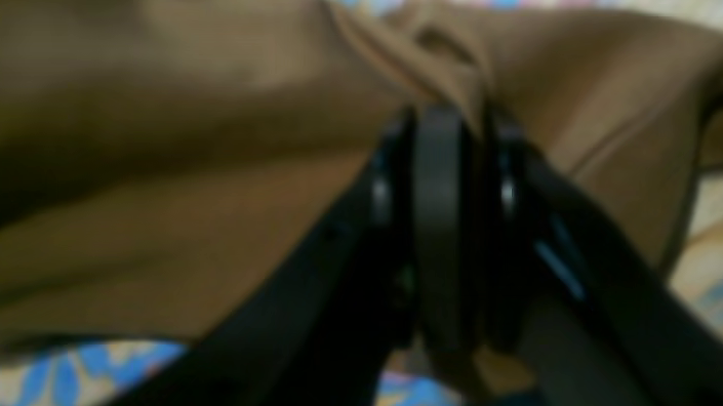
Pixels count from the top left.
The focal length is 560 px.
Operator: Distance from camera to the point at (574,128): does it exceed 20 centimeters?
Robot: Nope.
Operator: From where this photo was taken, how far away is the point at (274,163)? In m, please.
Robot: Approx. 0.151 meters.
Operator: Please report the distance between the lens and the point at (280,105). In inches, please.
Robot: Approx. 5.7 inches.
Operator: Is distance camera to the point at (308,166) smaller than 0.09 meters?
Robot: Nope.
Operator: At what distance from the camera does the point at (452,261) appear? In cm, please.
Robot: Approx. 8.9 centimeters.
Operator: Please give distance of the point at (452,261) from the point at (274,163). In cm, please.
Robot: Approx. 7.5 centimeters.
